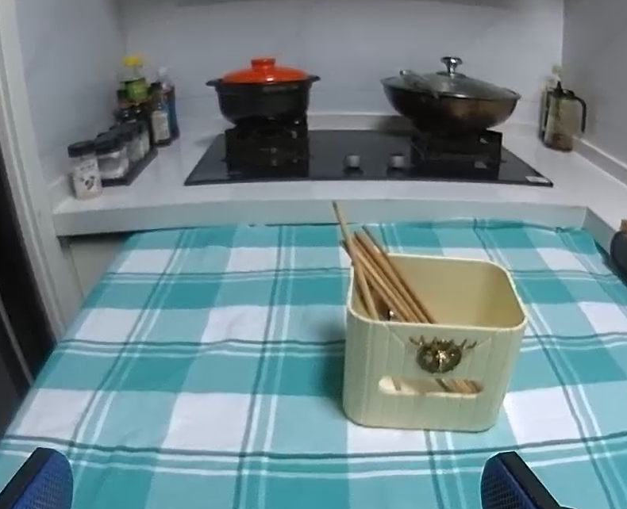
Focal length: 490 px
<question>What depth would a depth sensor at the camera report for the surface at column 393, row 151? Use a full sentence.</question>
<answer>The surface at column 393, row 151 sits 110.8 centimetres from the camera.</answer>
<question>Is the surface at column 108, row 471 more remote from the camera than the surface at column 321, row 295? Return a boolean.</question>
<answer>False</answer>
<question>Along the viewing direction, how far away is the surface at column 489, row 412? Use a full sentence.</question>
<answer>The surface at column 489, row 412 lies at roughly 42.5 centimetres from the camera.</answer>
<question>Give an estimate of the distance between the surface at column 604, row 330 and the surface at column 321, row 295. Use a full sentence.</question>
<answer>A string stretched from the surface at column 604, row 330 to the surface at column 321, row 295 would measure 39.8 centimetres.</answer>
